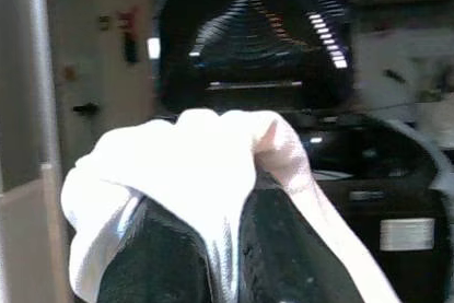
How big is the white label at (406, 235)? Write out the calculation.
Physical size: about 7.5 cm
Endpoints: (381, 235), (433, 235)
Size in the image = 433 - 381 = 52 px
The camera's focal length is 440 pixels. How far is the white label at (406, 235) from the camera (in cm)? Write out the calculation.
Distance from the camera = focal length * physical size / size in the image = 440 * 7.5 / 52 = 63.5 cm
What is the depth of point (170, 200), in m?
0.071
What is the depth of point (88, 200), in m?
0.087
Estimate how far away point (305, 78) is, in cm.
100.7
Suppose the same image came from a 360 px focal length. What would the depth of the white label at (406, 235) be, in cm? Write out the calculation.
Distance from the camera = focal length * physical size / size in the image = 360 * 7.5 / 52 = 51.9 cm
